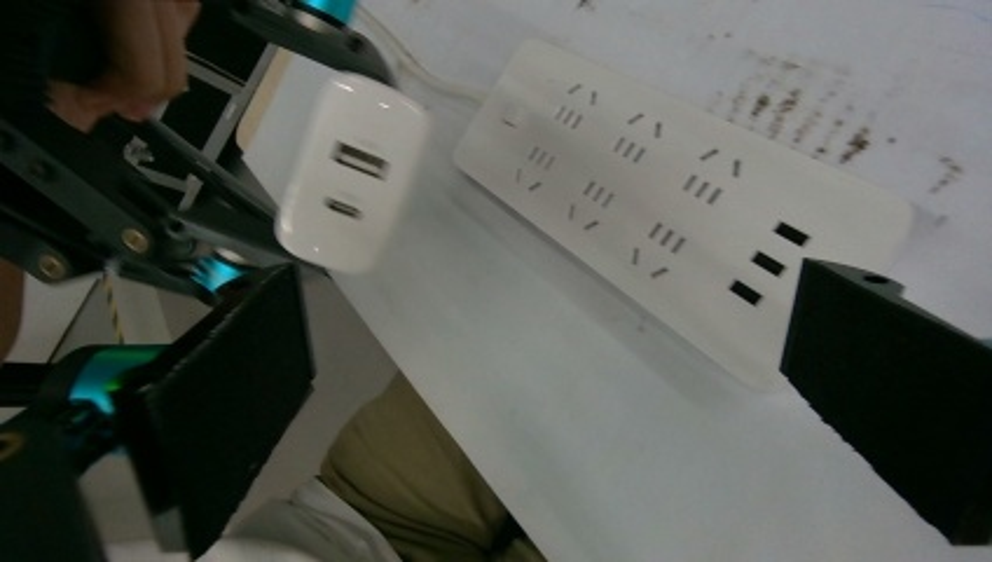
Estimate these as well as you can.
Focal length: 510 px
Tell me the x, y and z of the close white charger as seen from the camera, in centimeters, with x right, y forward, z up. -> (-3.2, 12.2, 3.3)
Please state where the power strip is relative to the camera as three numbers (x, y, z) in centimeters, using axes x right, y forward, z up. -> (8.3, 22.0, 3.3)
